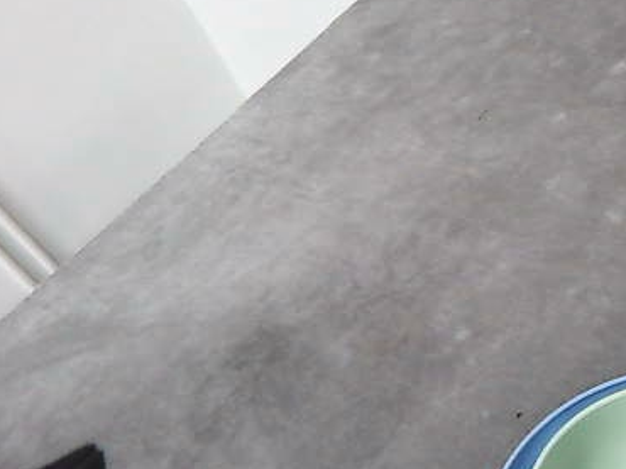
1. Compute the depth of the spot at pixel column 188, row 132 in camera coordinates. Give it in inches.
Roughly 58 in.
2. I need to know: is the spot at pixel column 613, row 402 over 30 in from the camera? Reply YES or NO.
NO.
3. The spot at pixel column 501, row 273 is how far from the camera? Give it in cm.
Roughly 53 cm.
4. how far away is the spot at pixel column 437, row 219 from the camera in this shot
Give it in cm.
Roughly 61 cm.
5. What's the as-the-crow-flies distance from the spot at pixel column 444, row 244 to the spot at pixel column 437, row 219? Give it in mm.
Roughly 33 mm.
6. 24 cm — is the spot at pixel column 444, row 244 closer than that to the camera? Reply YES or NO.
NO.
